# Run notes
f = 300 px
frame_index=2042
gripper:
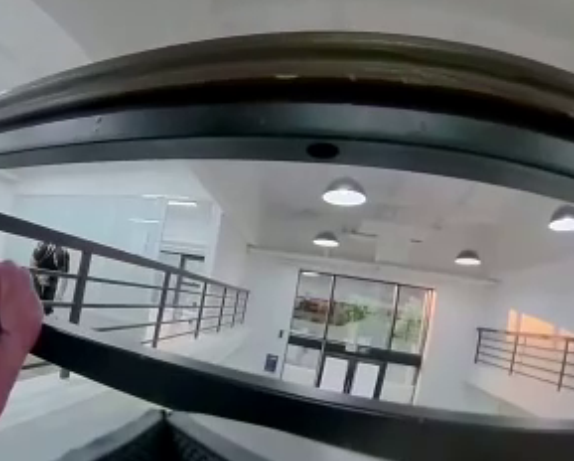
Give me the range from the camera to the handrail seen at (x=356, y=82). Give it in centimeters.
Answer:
Around 17.7 centimetres.
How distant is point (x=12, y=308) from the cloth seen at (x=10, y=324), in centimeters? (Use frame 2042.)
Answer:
Around 1.4 centimetres, point to point.
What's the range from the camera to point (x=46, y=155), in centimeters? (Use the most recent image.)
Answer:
Maybe 21.0 centimetres.
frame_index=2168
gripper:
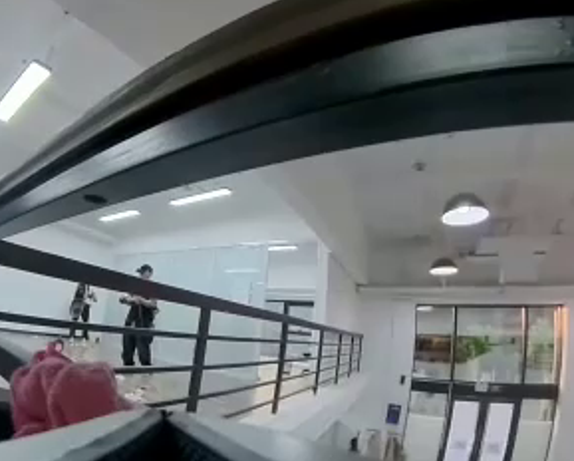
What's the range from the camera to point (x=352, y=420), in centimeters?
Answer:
588.9 centimetres or so.
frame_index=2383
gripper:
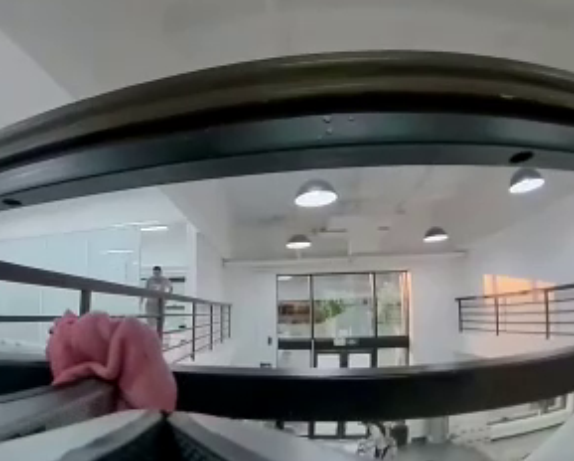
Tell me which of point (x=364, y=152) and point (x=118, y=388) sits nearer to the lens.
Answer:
Point (x=118, y=388) is closer.
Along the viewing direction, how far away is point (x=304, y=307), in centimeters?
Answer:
706.0 centimetres from the camera.
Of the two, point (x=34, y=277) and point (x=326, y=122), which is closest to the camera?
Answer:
point (x=326, y=122)
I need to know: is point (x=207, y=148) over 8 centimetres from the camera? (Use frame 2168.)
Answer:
yep
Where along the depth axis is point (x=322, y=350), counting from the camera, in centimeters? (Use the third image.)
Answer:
Point (x=322, y=350) sits about 699.6 centimetres away.
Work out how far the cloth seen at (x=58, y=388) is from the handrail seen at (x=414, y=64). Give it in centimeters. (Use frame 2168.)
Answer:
20.8 centimetres
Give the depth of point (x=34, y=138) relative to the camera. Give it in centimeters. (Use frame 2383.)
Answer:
That's 19.0 centimetres.
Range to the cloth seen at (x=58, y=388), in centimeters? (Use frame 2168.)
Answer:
Estimated at 9.9 centimetres.
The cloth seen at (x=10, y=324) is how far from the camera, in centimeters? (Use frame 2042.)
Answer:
That's 15.3 centimetres.
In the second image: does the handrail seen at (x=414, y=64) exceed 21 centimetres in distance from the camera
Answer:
nope
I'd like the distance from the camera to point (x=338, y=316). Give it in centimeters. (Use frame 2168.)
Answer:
Roughly 513.7 centimetres from the viewpoint.
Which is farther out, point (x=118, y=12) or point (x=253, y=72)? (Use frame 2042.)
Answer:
The farther one is point (x=118, y=12).
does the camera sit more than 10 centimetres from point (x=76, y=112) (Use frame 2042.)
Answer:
yep
